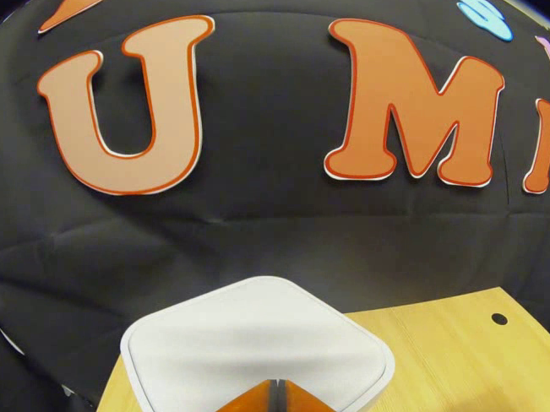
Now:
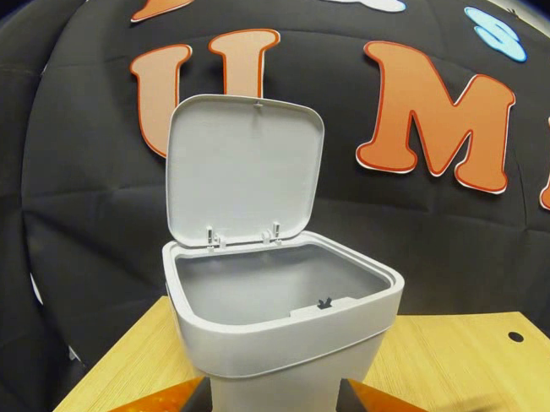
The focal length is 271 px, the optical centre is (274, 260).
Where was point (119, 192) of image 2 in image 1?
[60, 237]
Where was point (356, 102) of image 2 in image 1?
[320, 98]
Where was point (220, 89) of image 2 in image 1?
[143, 101]
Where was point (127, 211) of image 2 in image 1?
[74, 256]
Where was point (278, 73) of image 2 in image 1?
[216, 70]
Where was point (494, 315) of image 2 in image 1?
[475, 294]
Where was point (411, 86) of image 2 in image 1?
[388, 73]
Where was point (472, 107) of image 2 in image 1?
[459, 95]
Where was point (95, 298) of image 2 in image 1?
[72, 338]
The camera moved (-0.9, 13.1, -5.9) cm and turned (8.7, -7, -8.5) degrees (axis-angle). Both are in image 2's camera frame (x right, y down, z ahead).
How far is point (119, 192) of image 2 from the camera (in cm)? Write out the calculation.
Match in image 1: (60, 237)
Lens distortion: too large to triangulate
Estimated depth ~ 52.6 cm
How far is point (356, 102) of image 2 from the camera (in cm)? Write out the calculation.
Match in image 1: (320, 98)
Lens distortion: too large to triangulate
Estimated depth ~ 39.9 cm
